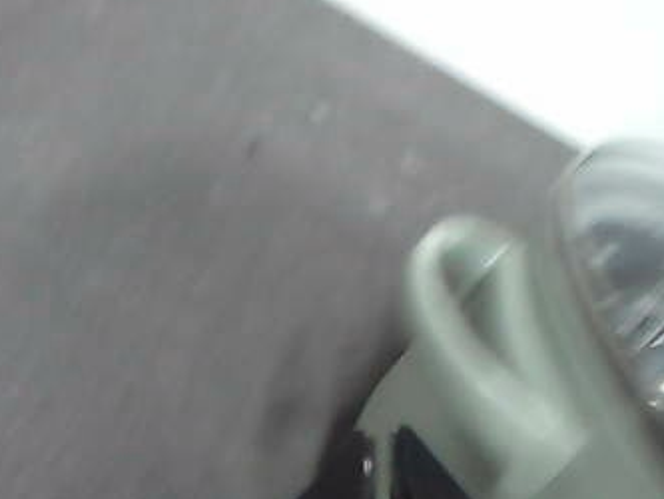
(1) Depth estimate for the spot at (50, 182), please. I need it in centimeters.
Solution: 38.5
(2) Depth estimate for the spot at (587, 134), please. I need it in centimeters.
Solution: 76.8
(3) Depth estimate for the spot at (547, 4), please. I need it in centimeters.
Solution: 71.3
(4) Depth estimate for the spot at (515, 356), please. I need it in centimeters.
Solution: 22.3
